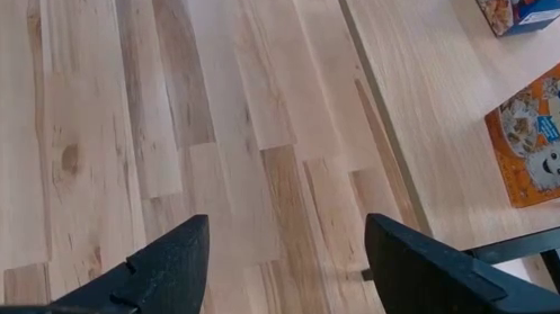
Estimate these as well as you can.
Would pulling the orange cereal box at (549, 125) to the right bring it closer to the centre of the photo?
Options: yes | no
no
If the orange cereal box at (549, 125) must leave the photo by the nearest side, which way does it travel, left or right?
Options: right | left
right
